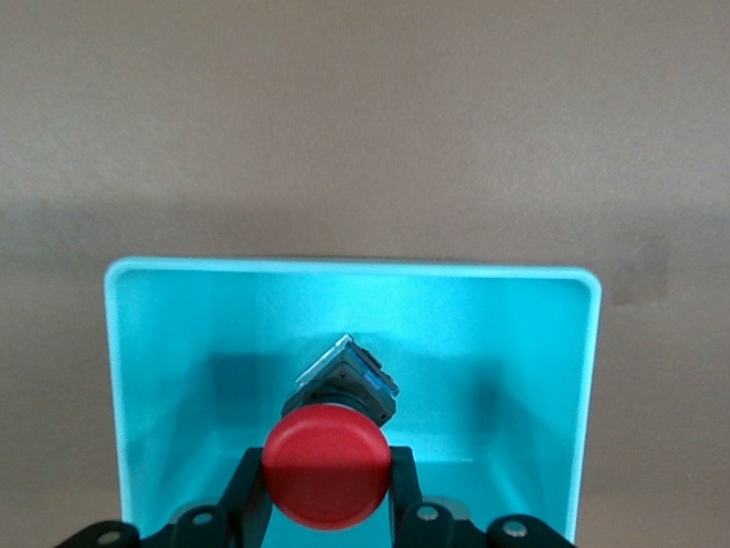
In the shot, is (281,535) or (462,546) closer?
(462,546)

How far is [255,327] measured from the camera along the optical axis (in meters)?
0.220

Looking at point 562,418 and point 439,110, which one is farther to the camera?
point 439,110

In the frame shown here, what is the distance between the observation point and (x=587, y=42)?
203 millimetres

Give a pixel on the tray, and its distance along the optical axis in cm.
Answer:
(153, 361), 16.6 cm

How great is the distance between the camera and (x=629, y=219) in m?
0.214

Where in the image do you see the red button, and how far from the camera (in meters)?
(327, 465), 0.142 meters

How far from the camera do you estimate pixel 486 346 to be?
220 millimetres

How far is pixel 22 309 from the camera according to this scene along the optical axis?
217mm

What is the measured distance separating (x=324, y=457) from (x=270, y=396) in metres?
0.089

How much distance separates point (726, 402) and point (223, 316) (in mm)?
233

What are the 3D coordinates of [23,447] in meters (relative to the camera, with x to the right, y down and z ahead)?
(-0.160, 0.081, 0.226)

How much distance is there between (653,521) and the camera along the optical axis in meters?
0.235

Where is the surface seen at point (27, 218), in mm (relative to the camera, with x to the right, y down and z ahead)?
(-145, -24, 211)

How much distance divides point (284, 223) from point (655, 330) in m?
0.171

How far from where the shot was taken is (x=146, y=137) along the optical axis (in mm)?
206

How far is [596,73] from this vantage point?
0.205 m

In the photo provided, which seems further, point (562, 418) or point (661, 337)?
point (661, 337)

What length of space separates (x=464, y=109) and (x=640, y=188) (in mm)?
83
